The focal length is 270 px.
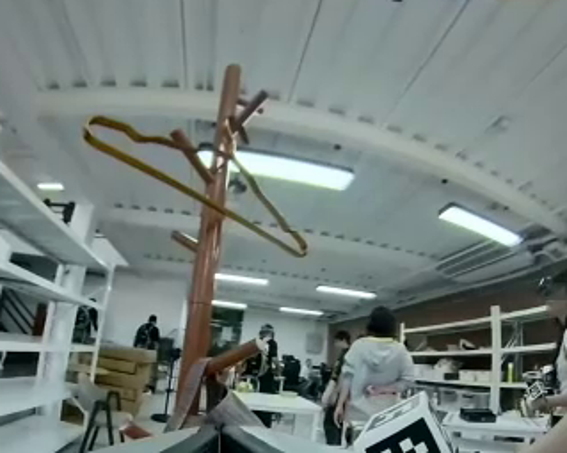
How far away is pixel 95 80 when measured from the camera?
5.353ft

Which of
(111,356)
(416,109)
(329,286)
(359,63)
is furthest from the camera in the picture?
(329,286)

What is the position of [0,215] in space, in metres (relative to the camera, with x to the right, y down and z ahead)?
(-1.826, -0.198, 1.191)

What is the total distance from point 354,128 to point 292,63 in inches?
26.07

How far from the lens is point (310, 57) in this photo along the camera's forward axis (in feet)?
5.535

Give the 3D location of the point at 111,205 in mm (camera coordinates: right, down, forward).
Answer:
(-2223, -381, 3111)

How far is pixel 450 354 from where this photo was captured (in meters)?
3.664

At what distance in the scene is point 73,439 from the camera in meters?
1.279

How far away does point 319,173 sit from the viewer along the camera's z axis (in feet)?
6.939

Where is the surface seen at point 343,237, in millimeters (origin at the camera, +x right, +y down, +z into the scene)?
(850, 137, 3920)

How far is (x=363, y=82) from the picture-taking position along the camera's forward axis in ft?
6.033

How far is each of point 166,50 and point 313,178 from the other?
1363mm

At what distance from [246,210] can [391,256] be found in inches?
91.97

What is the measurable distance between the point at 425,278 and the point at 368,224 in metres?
1.998

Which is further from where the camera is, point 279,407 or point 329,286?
point 329,286

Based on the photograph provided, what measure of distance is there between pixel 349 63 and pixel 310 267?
3340mm

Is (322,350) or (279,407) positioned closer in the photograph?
(279,407)

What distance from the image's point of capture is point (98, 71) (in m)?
1.576

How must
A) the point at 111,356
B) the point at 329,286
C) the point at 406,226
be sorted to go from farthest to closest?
the point at 329,286 → the point at 406,226 → the point at 111,356

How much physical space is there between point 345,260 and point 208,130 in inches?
118.12

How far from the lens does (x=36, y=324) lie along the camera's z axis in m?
3.396

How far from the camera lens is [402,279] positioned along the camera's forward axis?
481.6 cm

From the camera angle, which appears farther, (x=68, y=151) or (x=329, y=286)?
(x=329, y=286)
